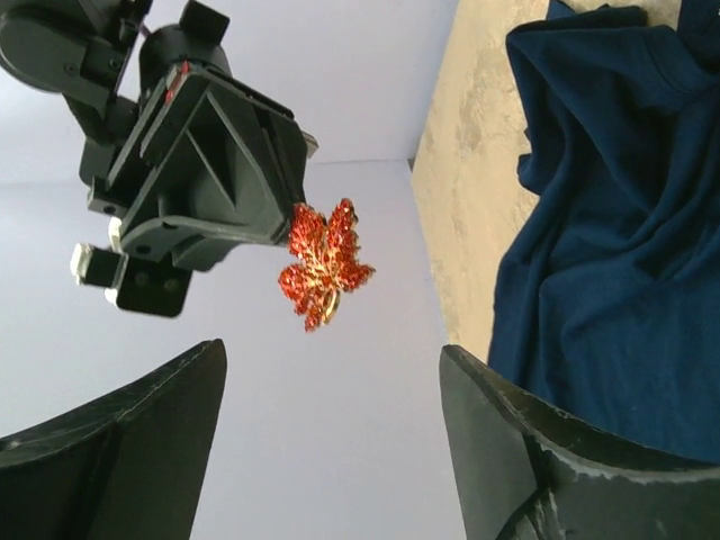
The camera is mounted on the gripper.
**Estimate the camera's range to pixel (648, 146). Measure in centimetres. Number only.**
29.2

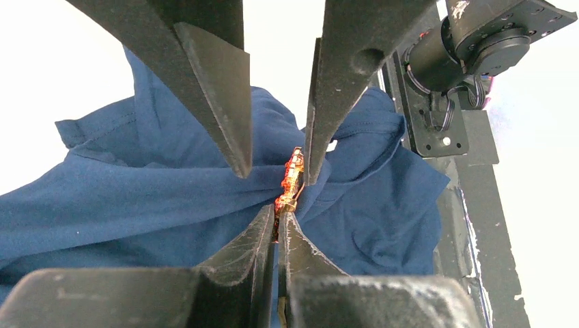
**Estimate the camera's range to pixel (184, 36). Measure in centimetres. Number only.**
6.9

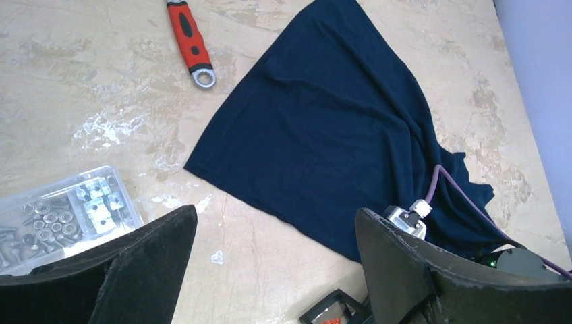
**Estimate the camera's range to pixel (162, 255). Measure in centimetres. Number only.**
10.8

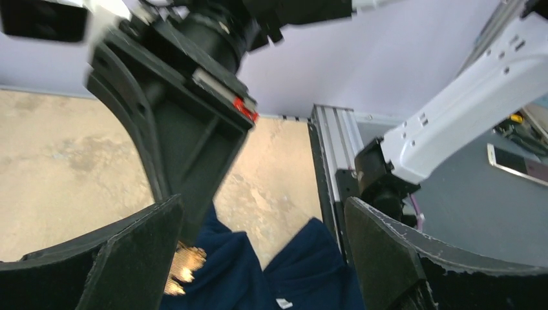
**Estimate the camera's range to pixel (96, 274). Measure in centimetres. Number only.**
7.7

